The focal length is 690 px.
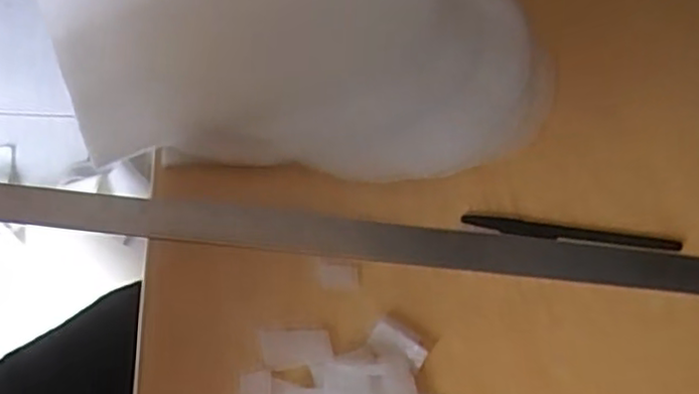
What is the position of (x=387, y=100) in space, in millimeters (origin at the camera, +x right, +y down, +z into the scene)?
(24, -67, 496)

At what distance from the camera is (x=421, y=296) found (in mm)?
443

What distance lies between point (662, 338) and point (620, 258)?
0.06 metres

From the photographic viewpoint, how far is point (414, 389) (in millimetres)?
394

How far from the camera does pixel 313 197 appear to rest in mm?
465

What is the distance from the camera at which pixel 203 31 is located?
1.650ft

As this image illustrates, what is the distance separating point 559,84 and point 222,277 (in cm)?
31.3

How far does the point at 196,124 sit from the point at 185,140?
1.4 cm

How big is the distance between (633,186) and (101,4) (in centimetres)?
40.8

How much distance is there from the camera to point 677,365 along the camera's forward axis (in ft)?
1.48

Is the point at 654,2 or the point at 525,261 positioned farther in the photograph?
the point at 654,2

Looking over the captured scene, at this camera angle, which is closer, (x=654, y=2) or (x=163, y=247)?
(x=163, y=247)

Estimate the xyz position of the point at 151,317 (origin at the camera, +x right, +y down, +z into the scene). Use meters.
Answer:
(-0.120, 0.073, 0.402)

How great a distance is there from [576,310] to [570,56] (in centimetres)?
22.3

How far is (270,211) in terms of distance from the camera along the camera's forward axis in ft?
1.49

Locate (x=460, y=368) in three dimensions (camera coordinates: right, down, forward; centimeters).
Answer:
(6.3, 10.2, 42.2)

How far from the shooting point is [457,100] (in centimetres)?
51.6

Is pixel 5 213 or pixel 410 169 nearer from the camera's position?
pixel 5 213

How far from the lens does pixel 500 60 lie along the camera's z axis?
550 millimetres

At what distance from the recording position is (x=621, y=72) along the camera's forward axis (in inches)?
23.21

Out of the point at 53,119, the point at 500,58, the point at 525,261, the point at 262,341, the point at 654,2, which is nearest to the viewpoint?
the point at 262,341

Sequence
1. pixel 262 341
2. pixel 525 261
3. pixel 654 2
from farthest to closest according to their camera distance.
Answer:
pixel 654 2
pixel 525 261
pixel 262 341

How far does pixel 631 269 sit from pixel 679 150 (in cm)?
11.9
